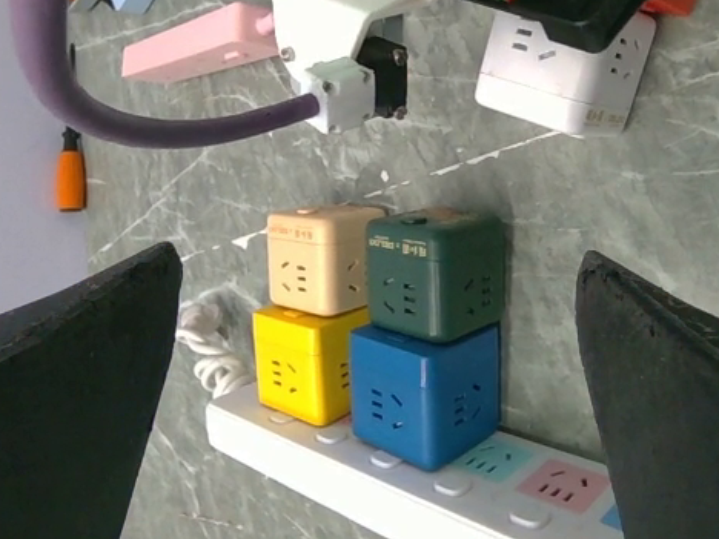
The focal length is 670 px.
If the white power strip near (523, 495) were slid straight toward the pink socket block near (223, 40), would it move right or left across the image?
1. right
2. left
2
If they were matching objects, which would take up fewer pixels in this wrist-camera shot, the white power strip near (523, 495) or the pink socket block near (223, 40)?
1. the white power strip
2. the pink socket block
2
If I want to set a napkin beside the white power strip near (523, 495) on the side away from the pink socket block near (223, 40), which side of the white power strip near (523, 495) is that in the image, left or right?
1. left
2. right
2
If the pink socket block near (223, 40) and the white power strip near (523, 495) swapped places, would the pink socket block near (223, 40) look bigger to the camera afterward?
1. no
2. yes
2
Plotting raw top-origin pixel (x, y) centers on a standard y-up chart, which point sits nearer the chart's bottom, the pink socket block near (223, 40) or the white power strip near (523, 495)?
1. the pink socket block
2. the white power strip
1
